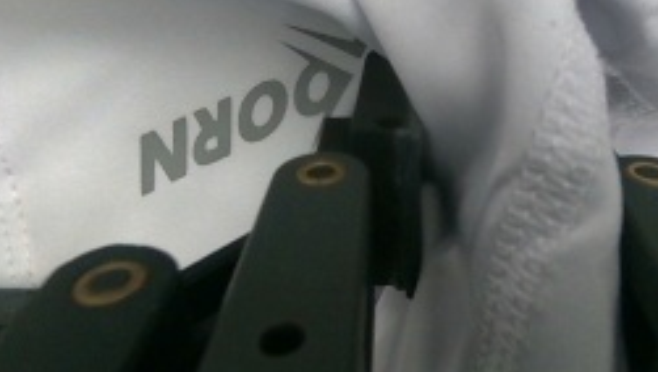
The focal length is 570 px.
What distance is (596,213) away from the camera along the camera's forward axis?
0.07 m

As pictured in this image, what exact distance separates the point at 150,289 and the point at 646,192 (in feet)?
0.21

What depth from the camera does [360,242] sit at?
0.07m

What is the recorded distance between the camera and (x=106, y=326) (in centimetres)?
6.3

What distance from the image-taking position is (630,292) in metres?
0.07

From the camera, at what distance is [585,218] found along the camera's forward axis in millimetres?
69

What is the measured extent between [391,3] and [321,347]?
60 millimetres

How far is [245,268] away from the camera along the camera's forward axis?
0.07m

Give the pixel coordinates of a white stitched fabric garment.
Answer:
[98,14]

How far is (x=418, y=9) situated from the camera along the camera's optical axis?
0.297 feet

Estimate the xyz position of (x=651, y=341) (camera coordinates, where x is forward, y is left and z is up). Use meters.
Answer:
(0.062, -0.037, -0.018)

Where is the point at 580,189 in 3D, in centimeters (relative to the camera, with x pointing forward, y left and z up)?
(7.0, -3.3, -0.1)

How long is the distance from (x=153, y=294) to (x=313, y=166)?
0.097 feet

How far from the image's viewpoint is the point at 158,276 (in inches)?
2.71
